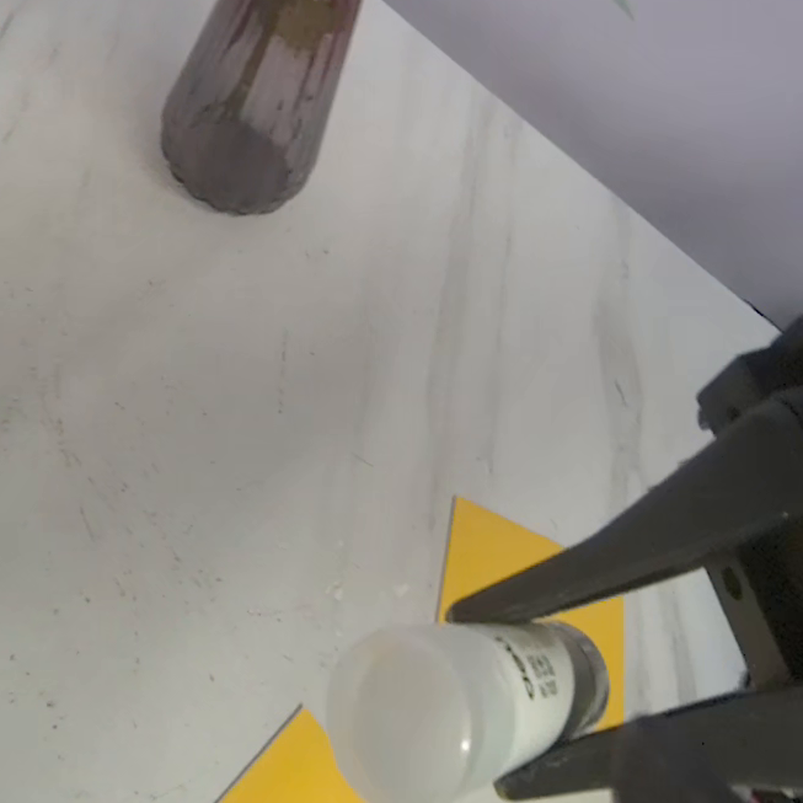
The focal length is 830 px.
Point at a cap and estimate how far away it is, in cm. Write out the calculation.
Position in the image: (405, 719)
Edge pixels: (332, 740), (468, 701)
Size in pixels = √((468 - 332)² + (740 - 701)²) = 141 px
Physical size ≈ 2.4 cm
Depth = focal length × physical size / size in pixels = 830 × 2.4 / 141 = 14.1 cm
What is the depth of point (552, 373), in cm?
55.5
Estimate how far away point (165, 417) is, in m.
0.443
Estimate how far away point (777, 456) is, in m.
0.165
